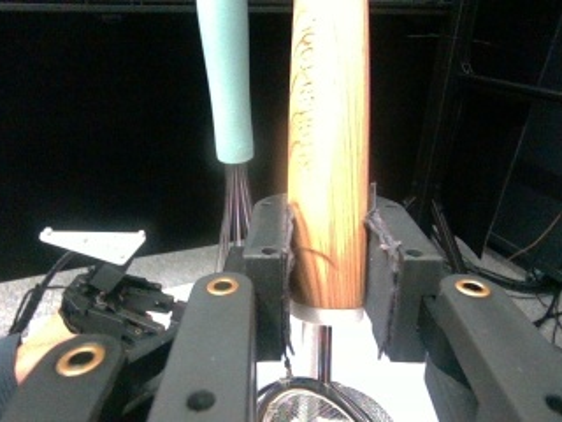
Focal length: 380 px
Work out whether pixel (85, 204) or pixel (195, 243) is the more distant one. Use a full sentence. Comparing pixel (85, 204) with pixel (195, 243), the object at greater depth is pixel (195, 243).
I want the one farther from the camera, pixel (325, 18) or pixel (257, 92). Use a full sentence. Comparing how far pixel (325, 18) and pixel (257, 92) are from the camera, the farther is pixel (257, 92).
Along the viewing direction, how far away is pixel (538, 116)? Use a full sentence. Relative to the camera, pixel (538, 116) sits at a depth of 1.31 meters.
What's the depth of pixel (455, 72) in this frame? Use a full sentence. As far as I can tell, pixel (455, 72) is 1.27 meters from the camera.
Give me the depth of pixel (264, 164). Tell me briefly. The camera depth at pixel (264, 164) is 1.32 meters.
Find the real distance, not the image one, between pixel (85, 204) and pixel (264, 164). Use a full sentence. The real-world distance between pixel (85, 204) and pixel (264, 164) is approximately 0.59 meters.
